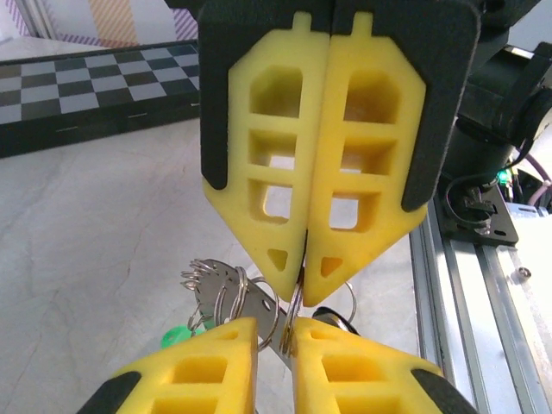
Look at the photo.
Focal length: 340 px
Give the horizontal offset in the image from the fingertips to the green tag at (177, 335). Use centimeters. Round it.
6 cm to the left
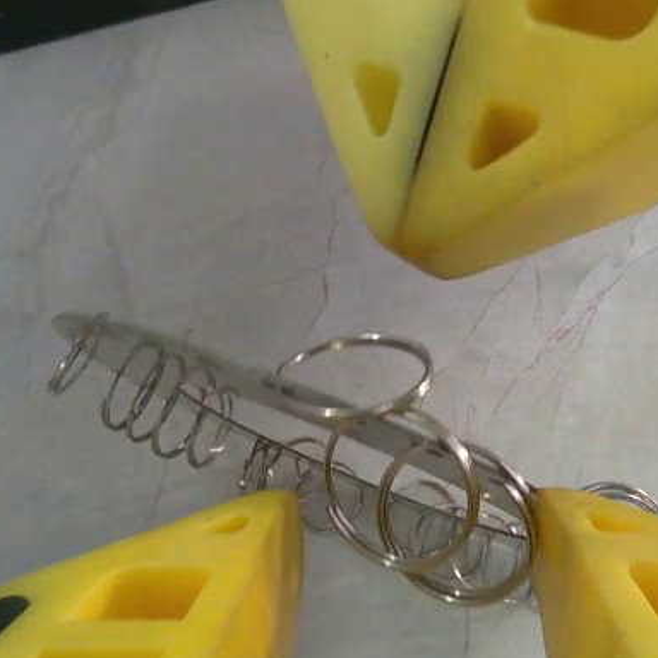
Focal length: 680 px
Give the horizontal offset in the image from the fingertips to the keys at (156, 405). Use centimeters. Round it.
9 cm to the left
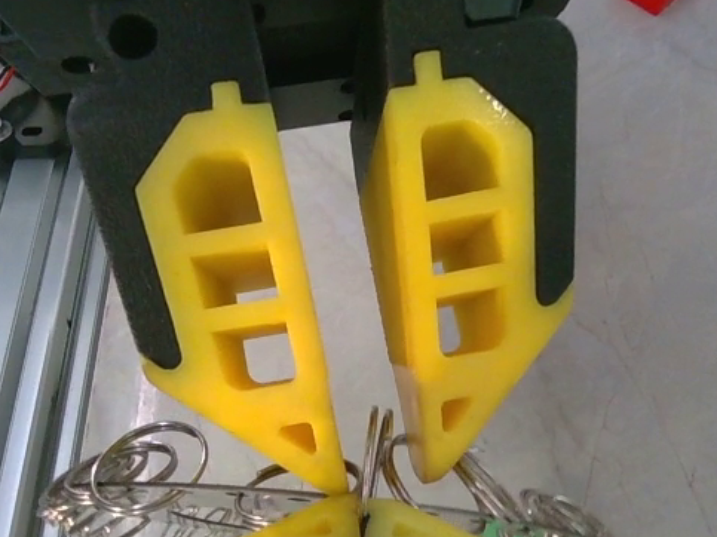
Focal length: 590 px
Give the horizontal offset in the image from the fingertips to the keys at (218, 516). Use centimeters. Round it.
3 cm to the left
